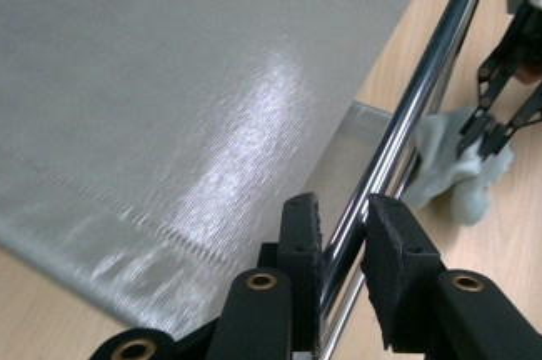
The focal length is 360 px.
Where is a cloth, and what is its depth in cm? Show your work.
Position in the image: (466, 174)
Edges: (417, 149), (499, 177)
Size in the image = √((499 − 417)² + (177 − 149)²) = 87 px
True size ≈ 6.9 cm
Distance = focal length × true size / size in the image = 360 × 6.9 / 87 = 28.6 cm
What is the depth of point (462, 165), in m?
0.275
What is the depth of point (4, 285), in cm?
30.6
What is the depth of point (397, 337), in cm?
8.0
